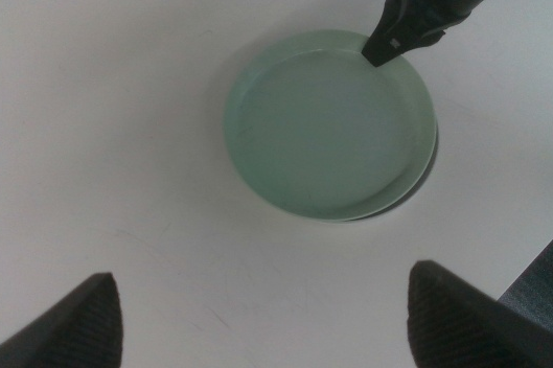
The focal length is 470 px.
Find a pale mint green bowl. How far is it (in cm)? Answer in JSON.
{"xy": [325, 123], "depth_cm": 45.8}
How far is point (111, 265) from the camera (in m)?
0.412
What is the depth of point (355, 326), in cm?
37.8
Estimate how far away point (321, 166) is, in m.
0.437
